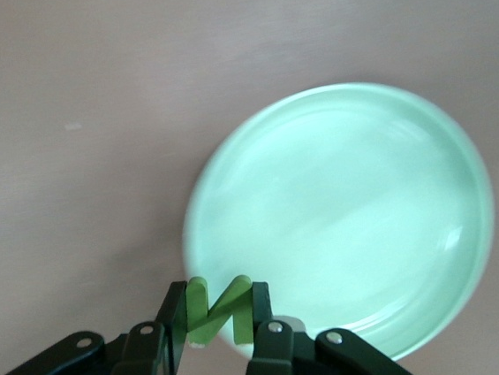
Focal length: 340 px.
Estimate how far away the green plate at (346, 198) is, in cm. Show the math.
True size: about 19.5 cm
Opposite edges: (212, 157), (485, 262)
Size in pixels = sqrt((485 - 212)^2 + (262 - 157)^2) = 292 px
Distance from the camera = focal length * true size / size in pixels = 340 * 19.5 / 292 = 22.7 cm
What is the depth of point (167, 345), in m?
0.121
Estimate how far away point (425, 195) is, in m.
0.236
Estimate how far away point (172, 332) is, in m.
0.124
